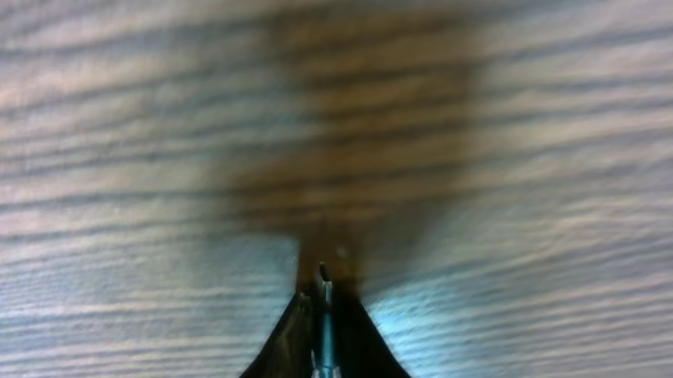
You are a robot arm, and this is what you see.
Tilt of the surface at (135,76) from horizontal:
0°
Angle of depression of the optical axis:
65°
